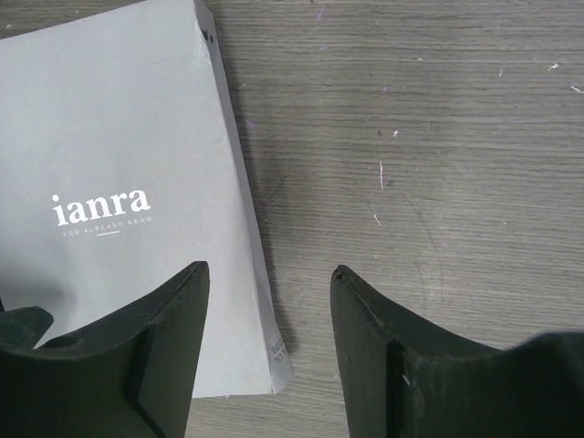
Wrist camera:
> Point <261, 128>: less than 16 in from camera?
Yes.
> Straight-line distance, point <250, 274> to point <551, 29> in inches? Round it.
Roughly 8 in.
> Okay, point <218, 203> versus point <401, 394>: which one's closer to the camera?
The closer one is point <401, 394>.
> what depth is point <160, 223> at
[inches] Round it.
The camera is 8 in from point <160, 223>.
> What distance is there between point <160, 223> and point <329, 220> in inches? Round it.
I get 4 in.
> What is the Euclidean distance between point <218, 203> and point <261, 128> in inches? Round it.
Around 2 in.
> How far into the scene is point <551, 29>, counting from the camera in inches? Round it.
About 8 in.
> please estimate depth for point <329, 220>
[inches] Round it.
Maybe 10 in.
